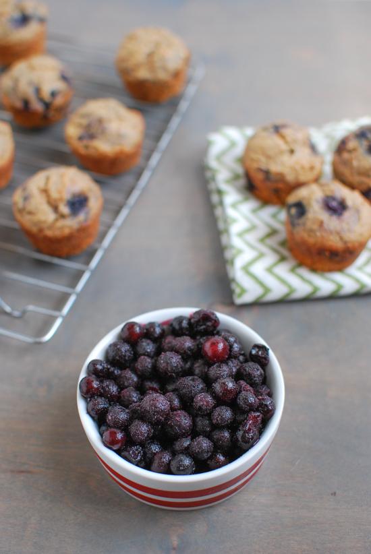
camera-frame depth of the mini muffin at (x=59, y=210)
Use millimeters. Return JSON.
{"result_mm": 604}

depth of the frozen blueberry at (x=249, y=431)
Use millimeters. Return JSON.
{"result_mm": 446}

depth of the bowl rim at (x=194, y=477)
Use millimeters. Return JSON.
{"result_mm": 438}

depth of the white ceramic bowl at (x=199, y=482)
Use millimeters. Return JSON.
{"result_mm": 440}

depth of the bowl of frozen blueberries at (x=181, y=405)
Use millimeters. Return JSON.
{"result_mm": 468}

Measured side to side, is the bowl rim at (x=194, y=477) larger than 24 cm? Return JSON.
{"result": false}

